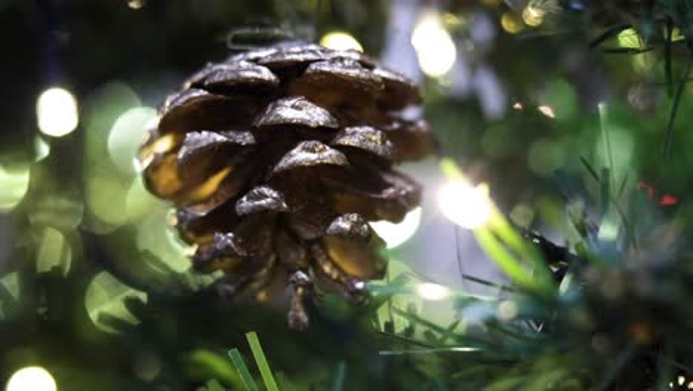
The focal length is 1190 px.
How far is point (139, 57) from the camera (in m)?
0.26
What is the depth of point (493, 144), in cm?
25.8
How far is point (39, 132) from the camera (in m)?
0.25
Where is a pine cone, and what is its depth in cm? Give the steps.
Location: (288, 168)
Edge pixels: (148, 188), (433, 144)
Size in the image = sqrt((433 - 148)^2 + (188 - 144)^2) = 288 px
Physical size ≈ 5.0 cm
Distance = focal length * physical size / size in the image = 1190 * 5.0 / 288 = 20.7 cm
